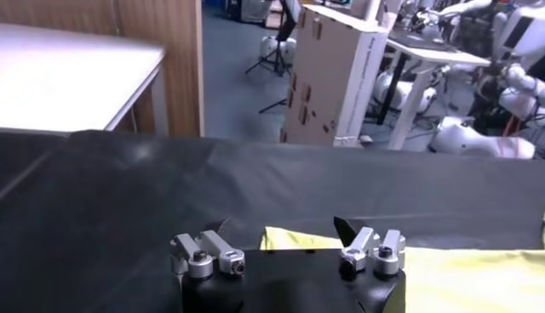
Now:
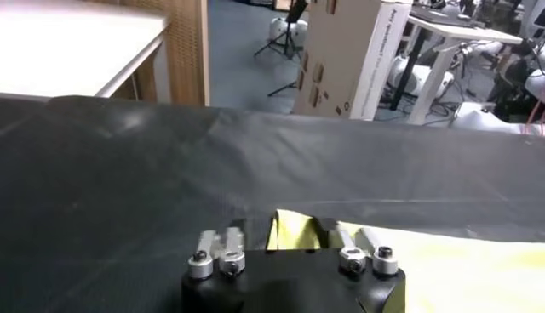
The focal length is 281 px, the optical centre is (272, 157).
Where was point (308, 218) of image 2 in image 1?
[293, 233]
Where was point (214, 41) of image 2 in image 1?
[206, 59]
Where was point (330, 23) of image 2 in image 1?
[316, 48]
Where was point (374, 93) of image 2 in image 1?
[358, 112]
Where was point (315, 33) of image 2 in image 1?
[302, 56]
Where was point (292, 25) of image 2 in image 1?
[282, 44]
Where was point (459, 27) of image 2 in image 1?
[434, 51]
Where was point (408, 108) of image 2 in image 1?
[393, 123]
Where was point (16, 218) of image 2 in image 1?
[56, 239]
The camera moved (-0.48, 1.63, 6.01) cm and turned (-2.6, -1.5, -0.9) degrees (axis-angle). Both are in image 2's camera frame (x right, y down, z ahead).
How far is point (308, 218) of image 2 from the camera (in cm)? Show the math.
Match in image 1: (293, 233)
Lens distortion: small
With the camera's turn undone = (293, 233) rotated by (2.6, 1.5, 0.9) degrees = (299, 220)
Parallax in x = 299 - 308 = -9 px, too small to triangulate
Depth ≈ 23.2 cm
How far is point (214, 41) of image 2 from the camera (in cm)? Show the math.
Match in image 1: (206, 59)
Lens distortion: small
With the camera's turn undone = (206, 59) rotated by (2.6, 1.5, 0.9) degrees = (214, 44)
Parallax in y = 44 - 41 = 3 px, too small to triangulate
Depth ≈ 336.3 cm
